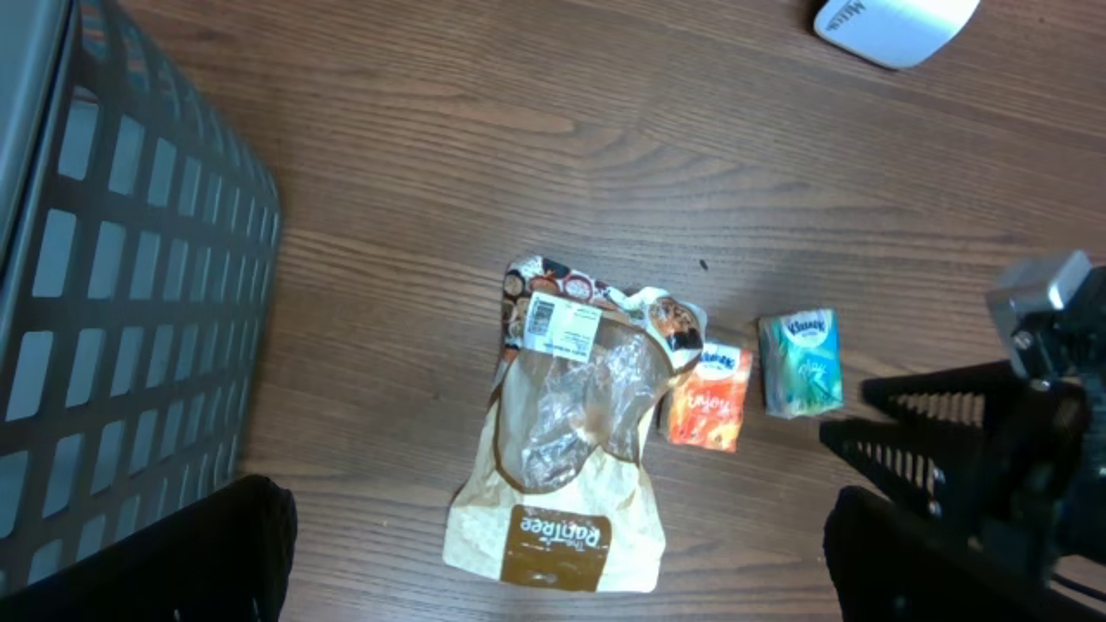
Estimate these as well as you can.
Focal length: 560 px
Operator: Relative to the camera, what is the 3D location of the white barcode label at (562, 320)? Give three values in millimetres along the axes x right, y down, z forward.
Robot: (4, 5, 379)
